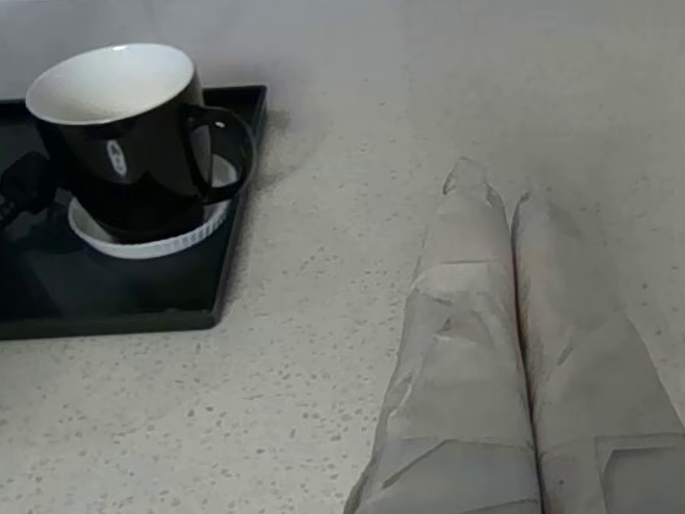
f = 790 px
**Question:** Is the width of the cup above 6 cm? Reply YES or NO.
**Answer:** YES

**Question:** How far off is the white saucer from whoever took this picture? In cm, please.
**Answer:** 44.3

